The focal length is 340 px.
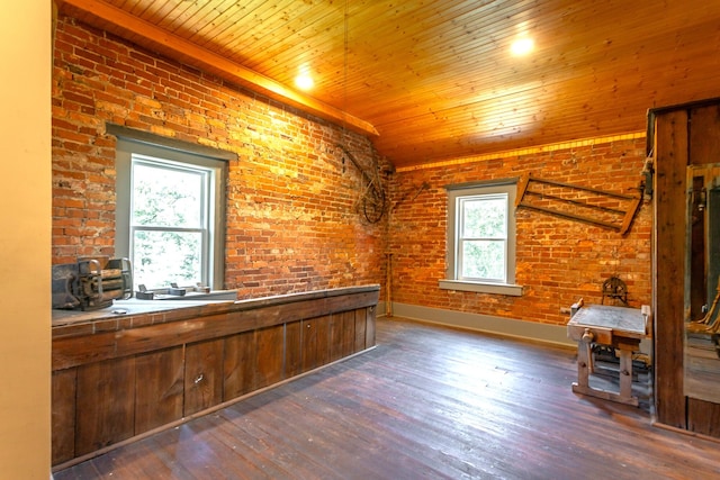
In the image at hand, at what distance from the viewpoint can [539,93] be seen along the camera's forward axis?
3822 mm

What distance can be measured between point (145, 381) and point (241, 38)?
293cm

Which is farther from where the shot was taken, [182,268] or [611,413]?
[182,268]

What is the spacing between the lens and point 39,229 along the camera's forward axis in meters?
1.02

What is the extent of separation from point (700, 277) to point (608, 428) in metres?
1.22

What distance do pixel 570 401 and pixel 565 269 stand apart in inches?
86.9

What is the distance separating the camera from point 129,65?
3.00m

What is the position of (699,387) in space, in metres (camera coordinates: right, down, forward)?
(2.29, 0.99, 2.29)

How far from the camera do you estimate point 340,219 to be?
5.20 meters

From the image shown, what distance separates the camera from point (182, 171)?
11.7 ft

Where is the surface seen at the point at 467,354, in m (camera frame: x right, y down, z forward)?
(1.24, 1.32, 3.93)

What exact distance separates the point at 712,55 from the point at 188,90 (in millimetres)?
4786

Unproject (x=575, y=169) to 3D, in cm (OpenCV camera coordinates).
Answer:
(282, -93, 445)

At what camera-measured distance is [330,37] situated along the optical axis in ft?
10.1

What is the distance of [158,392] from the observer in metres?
2.23

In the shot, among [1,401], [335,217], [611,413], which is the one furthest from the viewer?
[335,217]

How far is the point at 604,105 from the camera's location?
12.4 feet

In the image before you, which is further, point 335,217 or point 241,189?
point 335,217

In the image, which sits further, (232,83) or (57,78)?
(232,83)

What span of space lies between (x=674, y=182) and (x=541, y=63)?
64.7 inches

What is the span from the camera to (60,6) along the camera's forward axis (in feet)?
8.39

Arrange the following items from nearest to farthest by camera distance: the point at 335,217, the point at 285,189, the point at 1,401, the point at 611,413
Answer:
the point at 1,401 → the point at 611,413 → the point at 285,189 → the point at 335,217

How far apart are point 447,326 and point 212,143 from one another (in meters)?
4.14
